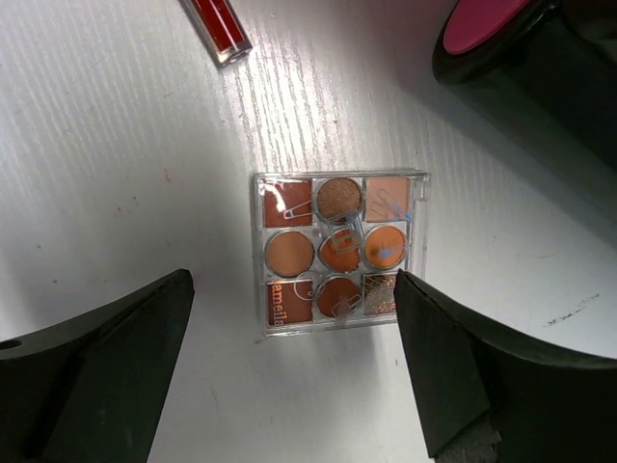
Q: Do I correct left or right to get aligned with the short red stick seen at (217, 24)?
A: Left.
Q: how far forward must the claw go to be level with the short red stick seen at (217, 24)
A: ~5.3 centimeters.
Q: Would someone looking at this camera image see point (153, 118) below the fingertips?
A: No.
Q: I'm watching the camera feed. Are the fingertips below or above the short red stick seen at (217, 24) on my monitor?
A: Below.
